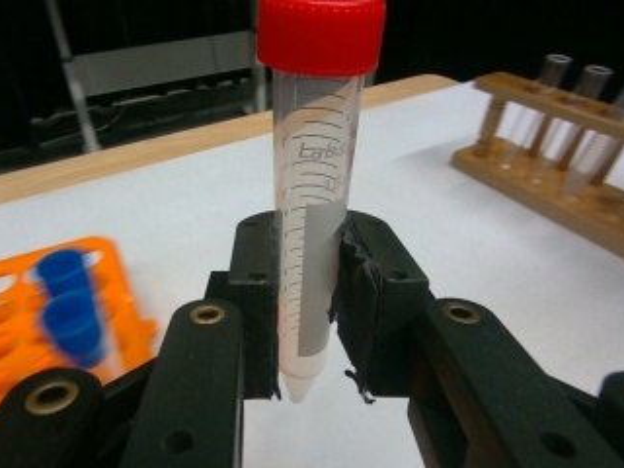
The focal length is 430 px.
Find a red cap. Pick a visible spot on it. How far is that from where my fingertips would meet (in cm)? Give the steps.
Where the fingertips would meet: pixel (305, 262), depth ≈ 11.4 cm
Red cap: pixel (318, 34), depth ≈ 5.8 cm
Forward = object depth - fingertip depth = 5.8 - 11.4 = -5.6 cm
Right of the fingertips ≈ -0.3 cm
Down from the fingertips ≈ -3.5 cm
Total distance = √(forward² + right² + down²) = √((-5.6)² + (-0.3)² + (-3.5)²) = 6.6 cm
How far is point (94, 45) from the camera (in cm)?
166.7
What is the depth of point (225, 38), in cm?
173.9
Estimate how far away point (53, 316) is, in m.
0.118
